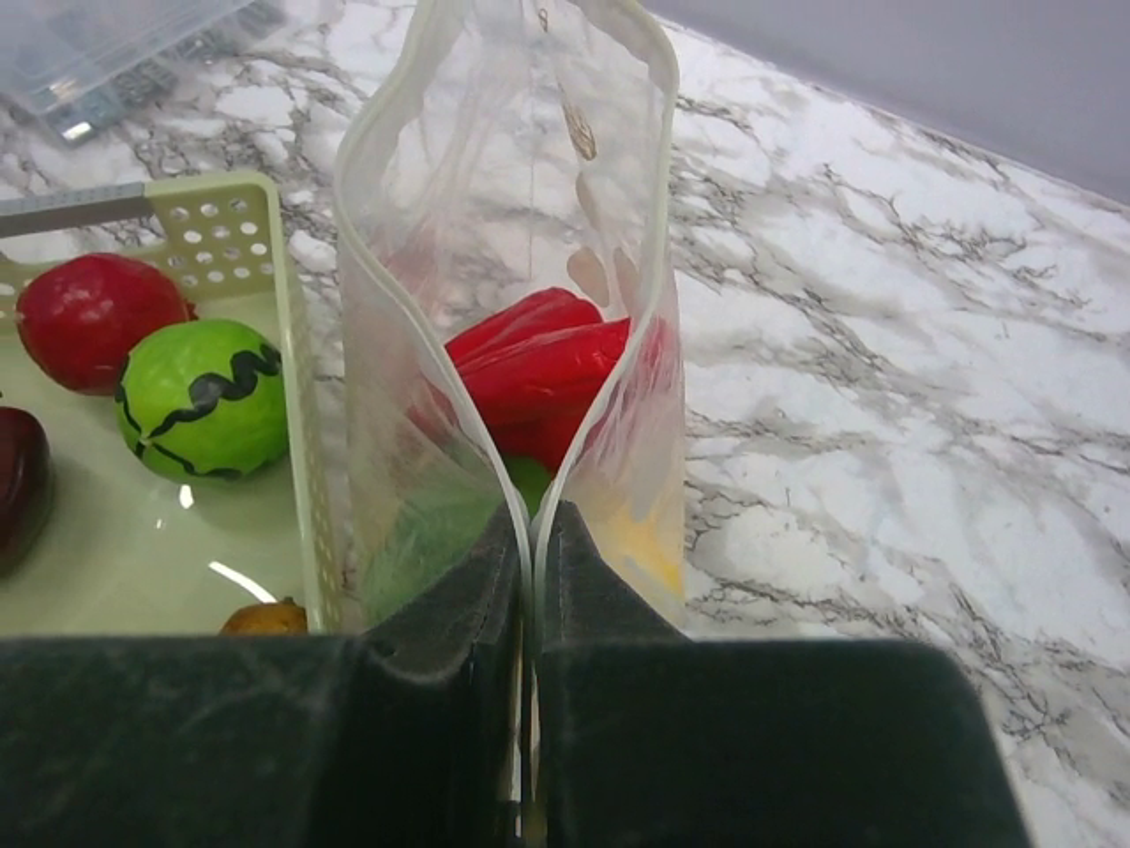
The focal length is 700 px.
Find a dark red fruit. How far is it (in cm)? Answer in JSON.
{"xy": [83, 313], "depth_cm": 32.5}
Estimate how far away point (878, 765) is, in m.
0.03
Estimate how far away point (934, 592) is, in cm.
36.3
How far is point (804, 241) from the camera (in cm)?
46.8
